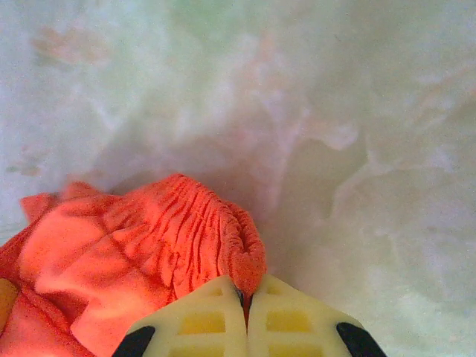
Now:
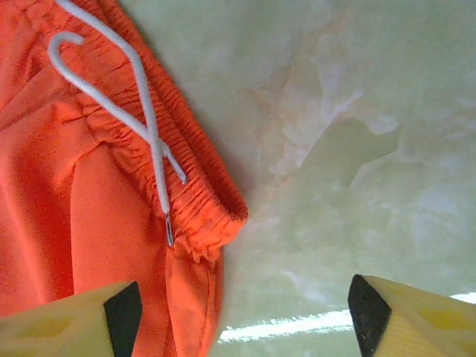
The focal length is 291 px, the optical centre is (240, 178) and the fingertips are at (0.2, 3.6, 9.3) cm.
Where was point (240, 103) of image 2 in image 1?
[209, 157]
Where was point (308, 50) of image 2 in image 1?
[248, 85]
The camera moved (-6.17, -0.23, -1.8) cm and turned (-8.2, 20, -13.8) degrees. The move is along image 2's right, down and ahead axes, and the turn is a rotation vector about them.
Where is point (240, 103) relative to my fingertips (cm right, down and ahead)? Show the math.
In image 1: (209, 157)
Lens distortion: small
With the camera's turn undone = (209, 157) rotated by (8.2, -20, 13.8) degrees = (109, 89)
Parallax in x = 109 - 240 = -131 px
Pixels from centre = 109 - 240 = -131 px
Depth = (focal length * move right - pixels from centre * move ahead) / parallax = (291 * (-6.17) - (-131) * (-1.8)) / (-131) = (-1795.47 - 235.8) / (-131) = -2031.27 / (-131) = 15.5 cm
Right of the camera = (x - centre x) * depth / focal length = (240 - 240) * 15.5 / 291 = 0.0 cm
Down from the camera = (y - centre y) * depth / focal length = (103 - 178) * 15.5 / 291 = -4.0 cm
From the fingertips = (right, down, depth) - fingertips = (0.0, -4.0, 15.5) - (0.2, 3.6, 9.3) = (-0.2, -7.6, 6.2) cm
Between the fingers? no
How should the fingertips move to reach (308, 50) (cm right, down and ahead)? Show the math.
In image 1: (248, 85)
Lens distortion: small
With the camera's turn undone = (248, 85) rotated by (8.2, -20, 13.8) degrees = (172, 24)
Parallax in x = 172 - 308 = -136 px
Pixels from centre = 172 - 240 = -68 px
Depth = (focal length * move right - pixels from centre * move ahead) / parallax = (291 * (-6.17) - (-68) * (-1.8)) / (-136) = (-1795.47 - 122.4) / (-136) = -1917.87 / (-136) = 14.1 cm
Right of the camera = (x - centre x) * depth / focal length = (308 - 240) * 14.1 / 291 = 3.3 cm
Down from the camera = (y - centre y) * depth / focal length = (50 - 178) * 14.1 / 291 = -6.2 cm
From the fingertips = (right, down, depth) - fingertips = (3.3, -6.2, 14.1) - (0.2, 3.6, 9.3) = (3.1, -9.8, 4.8) cm
Between the fingers? no
